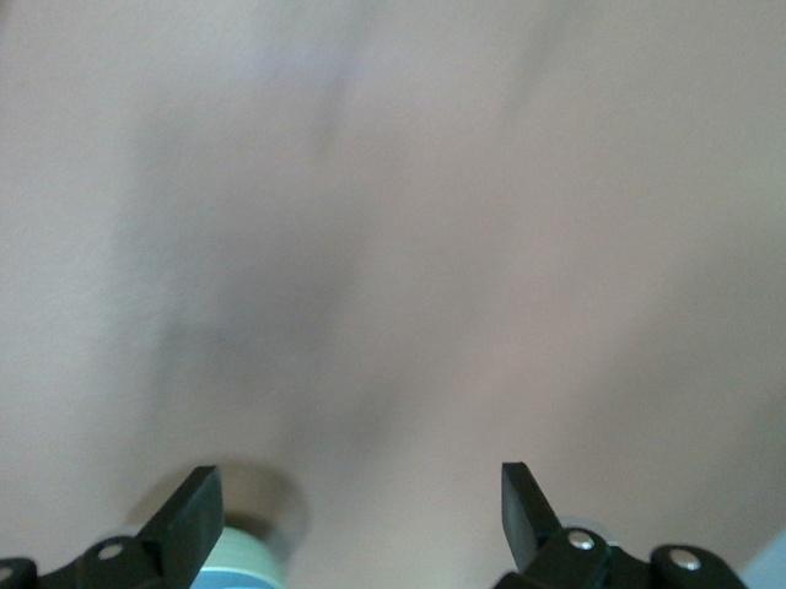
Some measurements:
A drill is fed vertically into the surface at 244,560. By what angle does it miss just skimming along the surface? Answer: 11°
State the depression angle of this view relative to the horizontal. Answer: 59°
